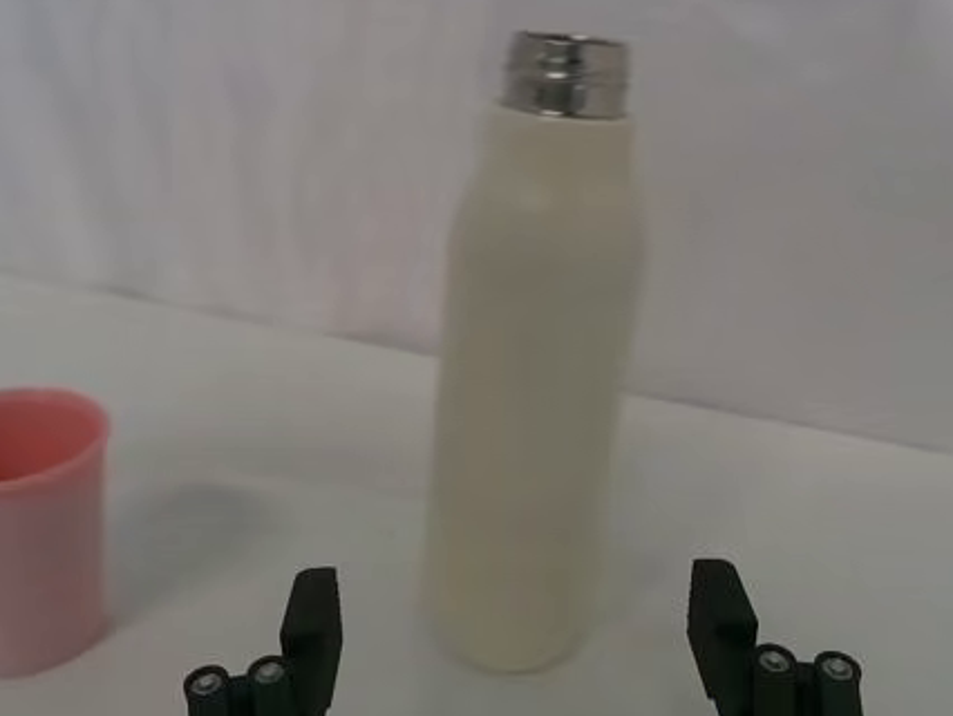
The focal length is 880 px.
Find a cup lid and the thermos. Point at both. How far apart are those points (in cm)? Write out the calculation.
Cup lid: at (567, 77), depth ≈ 26.3 cm
Thermos: at (540, 394), depth ≈ 28.6 cm
Difference in the image plane ≈ 9.7 cm
Depth difference = 28.6 - 26.3 = 2.3 cm
Total distance = √(difference in the image plane² + depth difference²) = √(9.7² + 2.3²) = 10.0 cm
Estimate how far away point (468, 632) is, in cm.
32.5
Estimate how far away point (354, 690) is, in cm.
31.3
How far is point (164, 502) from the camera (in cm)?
41.1
